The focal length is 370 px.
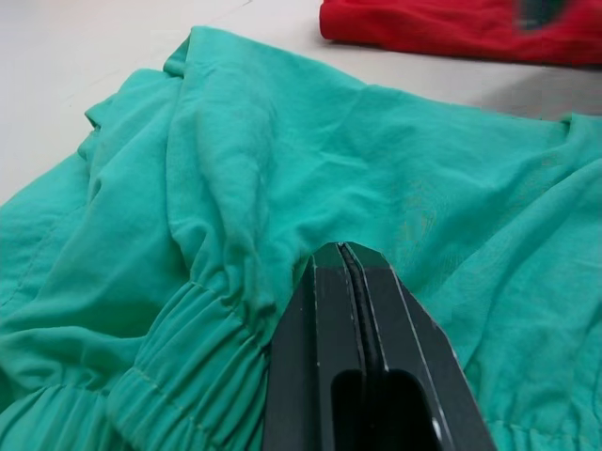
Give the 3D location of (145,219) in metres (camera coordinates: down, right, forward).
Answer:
(-0.001, -0.041, 0.096)

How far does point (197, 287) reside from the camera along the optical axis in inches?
3.16

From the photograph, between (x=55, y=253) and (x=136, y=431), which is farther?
(x=55, y=253)

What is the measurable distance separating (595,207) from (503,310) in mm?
47

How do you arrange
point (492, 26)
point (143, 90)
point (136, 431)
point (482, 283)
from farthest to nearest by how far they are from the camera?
point (492, 26) > point (143, 90) > point (482, 283) > point (136, 431)

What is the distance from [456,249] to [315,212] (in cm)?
4.0

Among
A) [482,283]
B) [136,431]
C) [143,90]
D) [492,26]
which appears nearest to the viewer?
[136,431]

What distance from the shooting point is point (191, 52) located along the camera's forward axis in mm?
156

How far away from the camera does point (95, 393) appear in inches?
2.88

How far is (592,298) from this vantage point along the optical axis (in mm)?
87

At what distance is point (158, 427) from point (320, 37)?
0.948 ft

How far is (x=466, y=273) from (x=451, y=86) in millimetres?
163

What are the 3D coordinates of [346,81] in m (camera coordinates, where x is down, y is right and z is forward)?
(-0.058, 0.019, 0.150)

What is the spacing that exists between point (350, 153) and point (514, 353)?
79 mm

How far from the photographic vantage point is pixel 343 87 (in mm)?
148

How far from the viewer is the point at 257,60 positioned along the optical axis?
155mm

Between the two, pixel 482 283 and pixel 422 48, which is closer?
pixel 482 283

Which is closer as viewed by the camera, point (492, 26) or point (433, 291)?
point (433, 291)

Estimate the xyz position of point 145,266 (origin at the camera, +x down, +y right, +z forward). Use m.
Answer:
(0.010, -0.038, 0.090)

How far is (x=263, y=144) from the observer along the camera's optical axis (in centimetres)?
12.3

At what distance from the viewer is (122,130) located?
0.446ft

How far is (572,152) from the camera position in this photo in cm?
11.9
